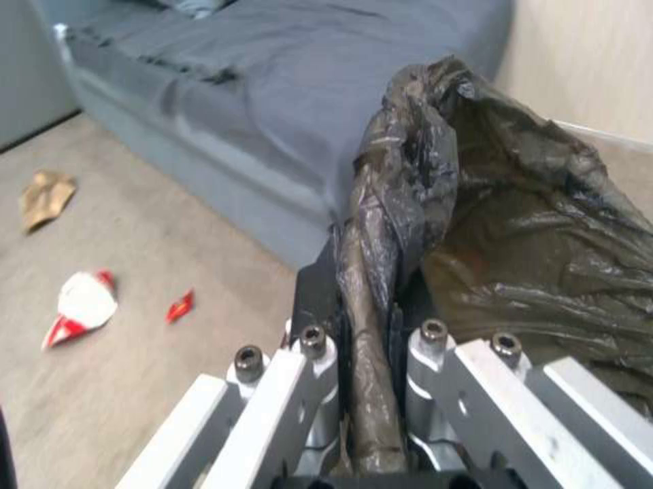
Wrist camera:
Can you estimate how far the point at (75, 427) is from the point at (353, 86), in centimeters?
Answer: 65.5 centimeters
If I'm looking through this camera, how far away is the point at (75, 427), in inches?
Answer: 22.7 inches
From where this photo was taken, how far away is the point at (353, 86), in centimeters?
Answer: 56.0 centimeters
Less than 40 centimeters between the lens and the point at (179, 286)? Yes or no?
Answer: No
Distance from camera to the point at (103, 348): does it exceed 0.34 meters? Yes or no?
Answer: Yes
